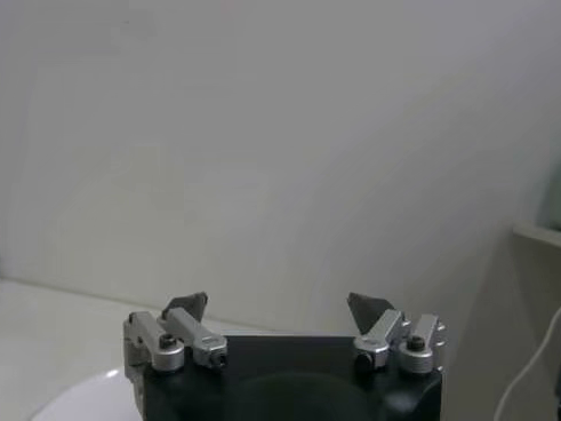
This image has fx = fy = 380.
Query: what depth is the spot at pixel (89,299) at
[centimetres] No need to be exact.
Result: 63 cm
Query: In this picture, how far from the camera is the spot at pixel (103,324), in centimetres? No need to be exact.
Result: 57 cm
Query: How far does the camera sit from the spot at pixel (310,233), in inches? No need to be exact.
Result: 25 in
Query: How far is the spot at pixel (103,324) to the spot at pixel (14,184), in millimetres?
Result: 286 mm
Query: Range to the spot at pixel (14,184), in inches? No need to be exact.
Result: 24 in
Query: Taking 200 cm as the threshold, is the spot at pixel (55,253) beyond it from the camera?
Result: no
